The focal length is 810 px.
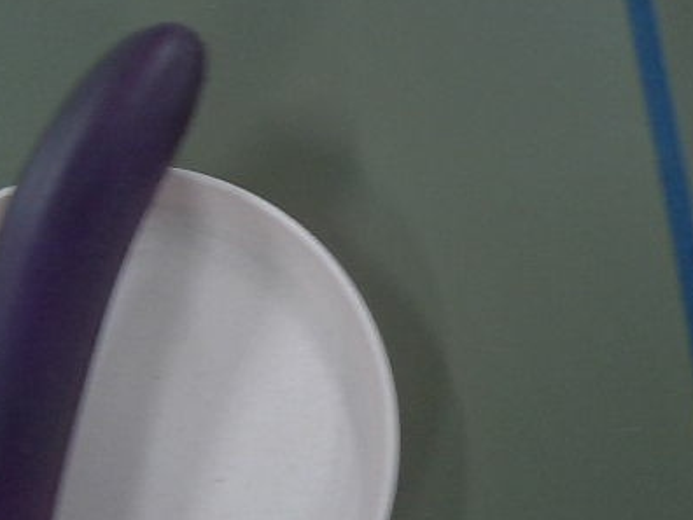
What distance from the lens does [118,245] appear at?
0.262 meters

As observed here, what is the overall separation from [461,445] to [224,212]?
11.6 centimetres

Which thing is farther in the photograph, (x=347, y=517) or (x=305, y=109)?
(x=305, y=109)

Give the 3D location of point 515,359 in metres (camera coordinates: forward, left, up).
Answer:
(0.286, -0.060, -0.035)

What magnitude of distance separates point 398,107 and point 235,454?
138mm

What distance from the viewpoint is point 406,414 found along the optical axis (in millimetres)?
287

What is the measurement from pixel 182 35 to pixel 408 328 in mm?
126

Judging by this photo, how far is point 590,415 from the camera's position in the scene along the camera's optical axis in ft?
0.932

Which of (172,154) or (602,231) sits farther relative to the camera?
(602,231)

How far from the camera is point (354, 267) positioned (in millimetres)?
293

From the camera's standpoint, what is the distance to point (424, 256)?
29.1 cm

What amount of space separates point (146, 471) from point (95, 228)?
0.304ft

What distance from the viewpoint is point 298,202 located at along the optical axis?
0.297m

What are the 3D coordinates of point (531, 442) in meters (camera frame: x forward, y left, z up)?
(0.284, -0.065, -0.064)

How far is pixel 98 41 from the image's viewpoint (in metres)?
0.310

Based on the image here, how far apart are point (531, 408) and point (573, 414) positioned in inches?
0.59

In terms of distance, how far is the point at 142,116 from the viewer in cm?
25.6

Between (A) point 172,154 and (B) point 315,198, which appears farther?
(B) point 315,198

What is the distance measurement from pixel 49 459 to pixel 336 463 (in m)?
0.094

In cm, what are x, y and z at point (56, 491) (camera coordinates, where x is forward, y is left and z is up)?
(26.6, 9.4, -7.5)

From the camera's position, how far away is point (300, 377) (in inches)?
11.29
